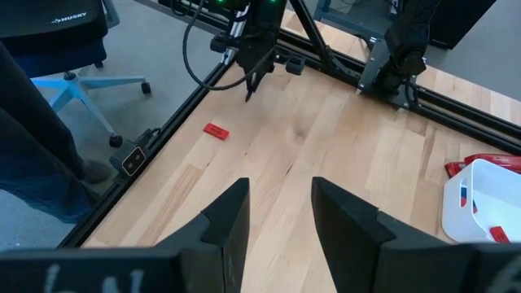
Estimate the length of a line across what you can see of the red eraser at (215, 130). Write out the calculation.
True span ≈ 4.7 cm
Edges: (206, 126), (226, 136)
Span in pixels = √((226 − 206)² + (136 − 126)²) = 22 px
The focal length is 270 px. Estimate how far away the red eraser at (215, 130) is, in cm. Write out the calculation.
Distance = focal length × true span / span in pixels = 270 × 4.7 / 22 = 57.7 cm
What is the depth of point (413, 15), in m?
0.47
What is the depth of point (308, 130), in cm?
56.6
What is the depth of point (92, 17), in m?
0.95
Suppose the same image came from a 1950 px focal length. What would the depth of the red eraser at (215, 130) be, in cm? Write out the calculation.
Distance = focal length × true span / span in pixels = 1950 × 4.7 / 22 = 416.6 cm
